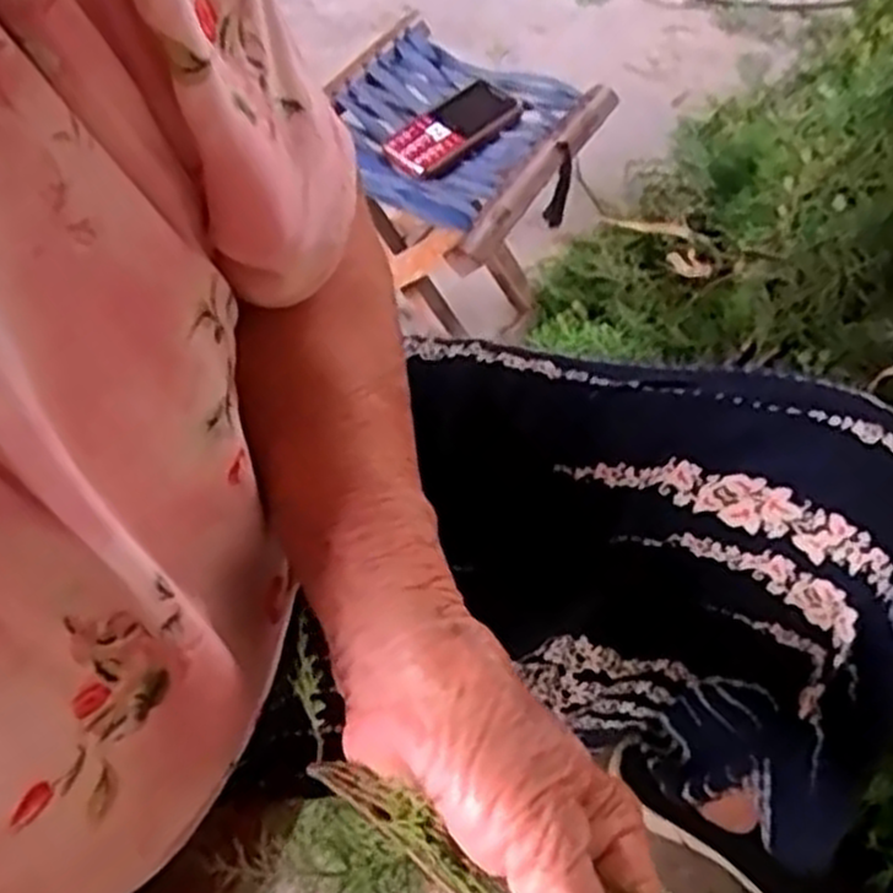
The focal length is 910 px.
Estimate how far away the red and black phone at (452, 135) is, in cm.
78.6
